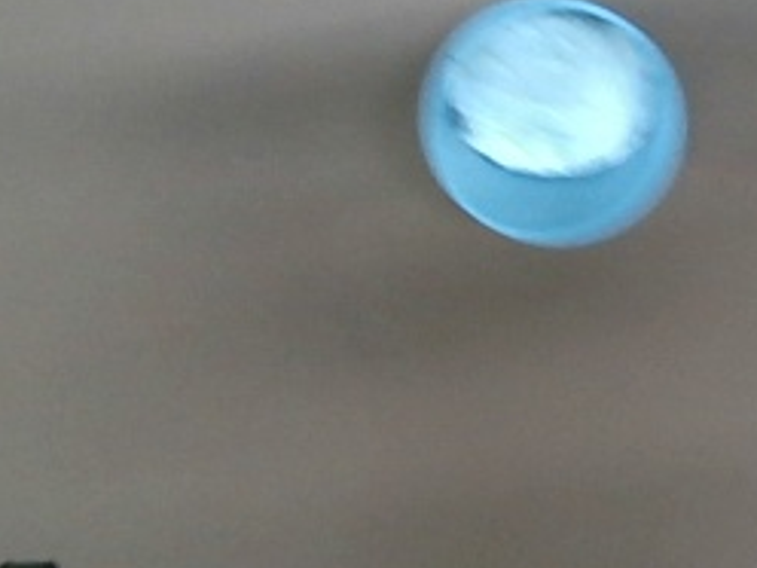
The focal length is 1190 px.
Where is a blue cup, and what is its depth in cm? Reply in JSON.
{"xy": [550, 105], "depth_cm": 43.3}
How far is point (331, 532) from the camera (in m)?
0.519
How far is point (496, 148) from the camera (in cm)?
43.5
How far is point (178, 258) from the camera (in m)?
0.487
